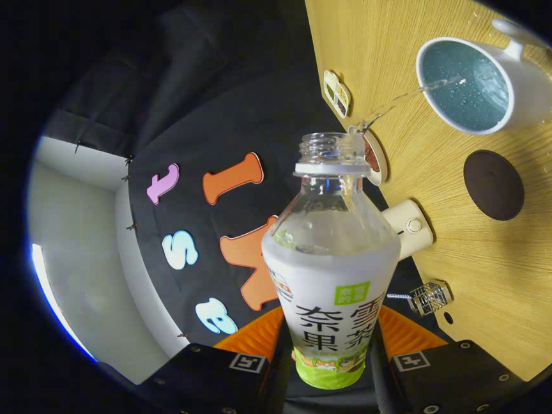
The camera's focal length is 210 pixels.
- distance from the dark round coaster at 493,184 to the bottle at 330,260: 0.229 meters
- further back: the dark round coaster at 493,184 or the point at 333,100: The point at 333,100
- camera proximity the bottle at 330,260 vs the point at 217,189: The bottle at 330,260
- the point at 231,351 range from camera: 0.073 meters
